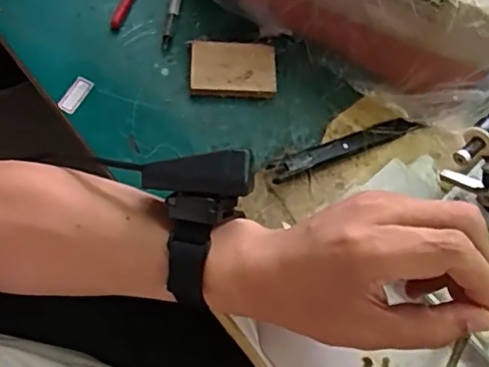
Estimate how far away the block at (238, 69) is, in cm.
48.2
